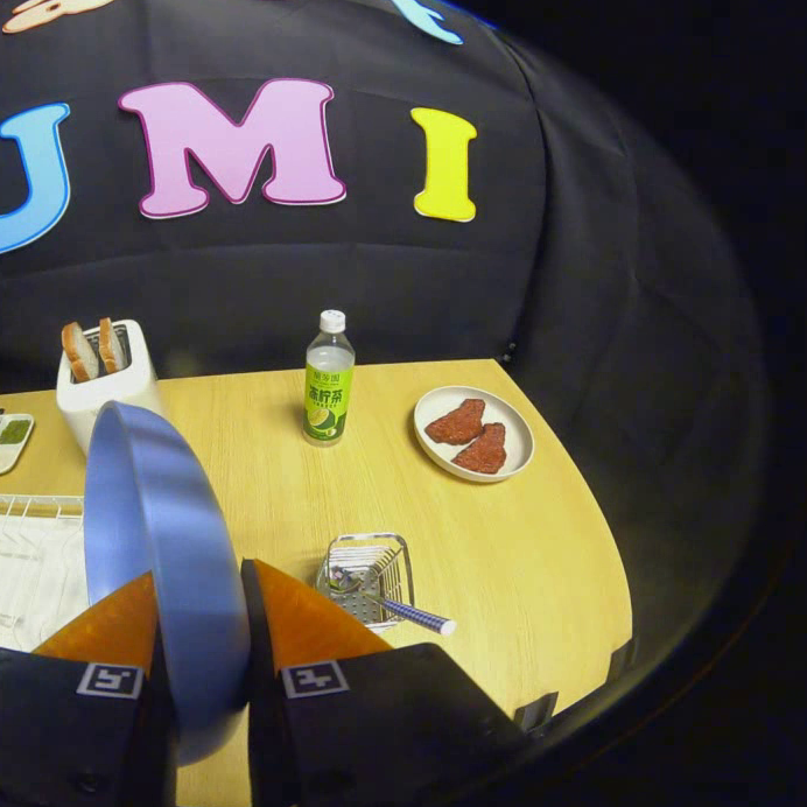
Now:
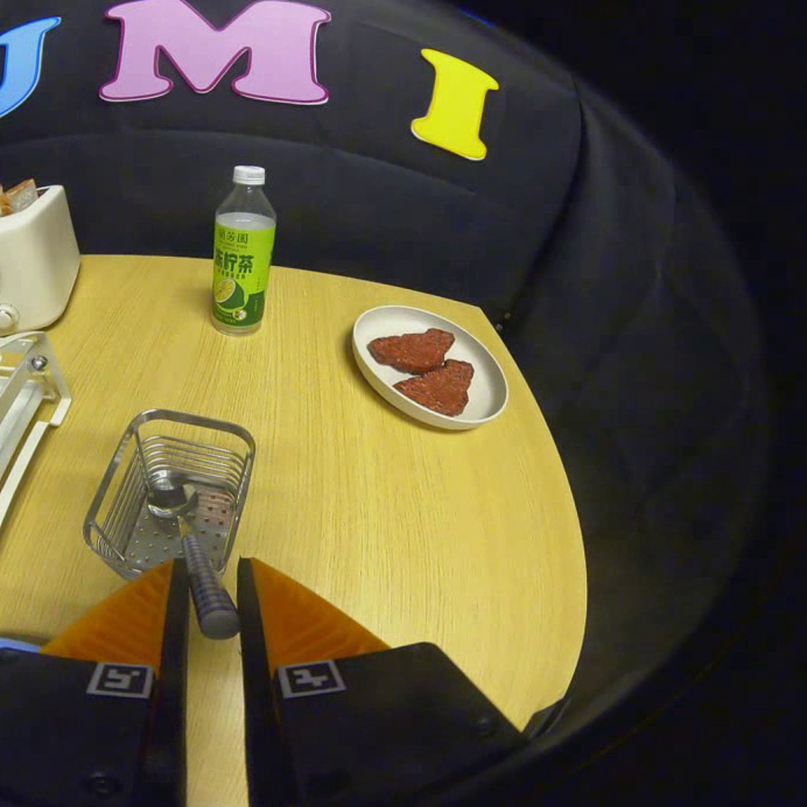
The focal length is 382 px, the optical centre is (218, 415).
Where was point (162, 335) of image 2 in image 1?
[272, 456]
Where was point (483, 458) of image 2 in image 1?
[528, 497]
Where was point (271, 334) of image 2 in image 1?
[352, 439]
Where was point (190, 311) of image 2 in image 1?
[283, 431]
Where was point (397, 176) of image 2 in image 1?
[409, 256]
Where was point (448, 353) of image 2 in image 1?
[483, 418]
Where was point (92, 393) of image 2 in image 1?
[239, 519]
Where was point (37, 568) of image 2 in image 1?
hidden
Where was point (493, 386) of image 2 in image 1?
[522, 436]
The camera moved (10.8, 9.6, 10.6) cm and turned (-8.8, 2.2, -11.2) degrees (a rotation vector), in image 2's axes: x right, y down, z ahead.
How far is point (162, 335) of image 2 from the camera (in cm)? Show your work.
Same point in image 1: (272, 456)
Lens distortion: too large to triangulate
Depth by eye: about 40.7 cm
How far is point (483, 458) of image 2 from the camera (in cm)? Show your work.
Same point in image 1: (528, 497)
Lens distortion: too large to triangulate
Depth by eye: about 30.0 cm
